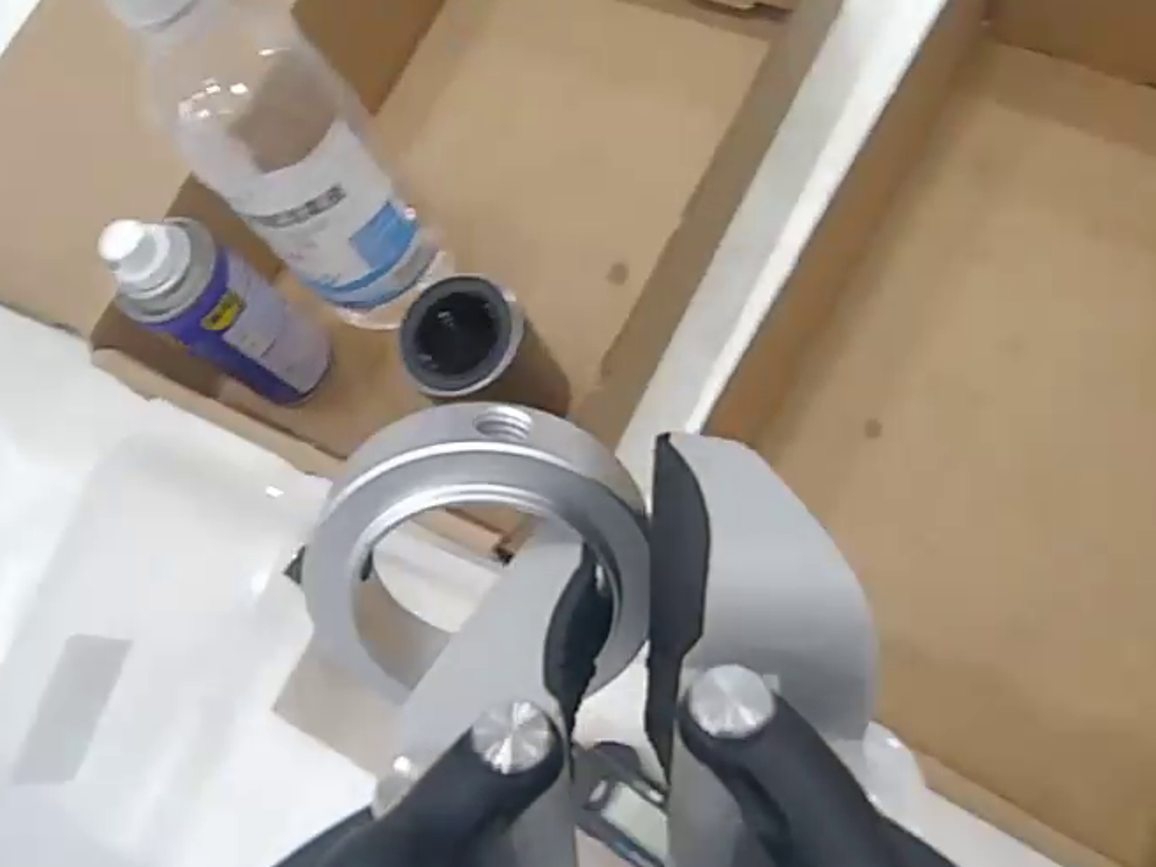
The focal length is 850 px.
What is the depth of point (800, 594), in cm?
10.0
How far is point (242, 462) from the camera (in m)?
0.397
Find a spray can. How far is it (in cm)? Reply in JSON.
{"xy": [178, 281], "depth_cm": 30.9}
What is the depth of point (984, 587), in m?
0.324
